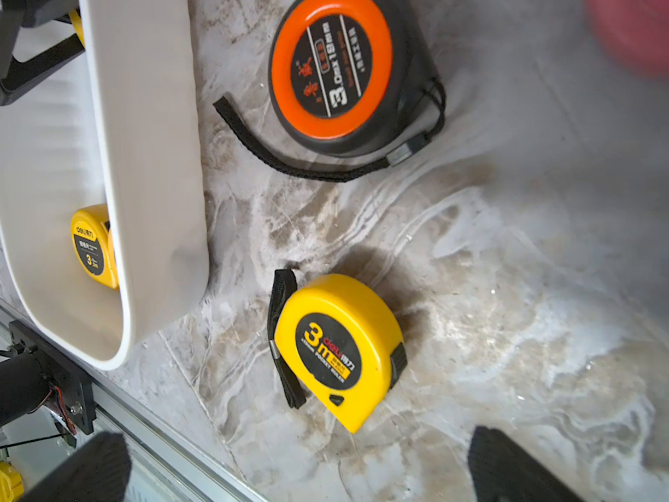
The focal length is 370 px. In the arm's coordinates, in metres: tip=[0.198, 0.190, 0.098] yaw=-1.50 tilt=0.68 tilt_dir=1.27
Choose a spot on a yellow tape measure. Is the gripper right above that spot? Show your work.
Yellow tape measure: at (337, 345)
Spot straight below the gripper: (419, 324)
Gap right in the image ≈ -0.025 m
Gap up in the image ≈ -0.006 m
Image right, in the arm's axes = (cos(yaw), sin(yaw)) = (cos(-1.50), sin(-1.50)) = (0.071, -0.997)
Image up, in the arm's axes = (-sin(yaw), cos(yaw)) = (0.997, 0.071)
Move = gap right · image right + gap up · image up = -0.025 · (0.071, -0.997) + (-0.006) · (0.997, 0.071) = (-0.008, 0.024) m
Goal = tip + move = (0.198, 0.190) + (-0.008, 0.024) = (0.190, 0.214) m
Length of the move = √((-0.008)² + 0.024²) = 0.025 m
Lined up (within 0.02 m)? 0.025 ≥ 0.02, so no
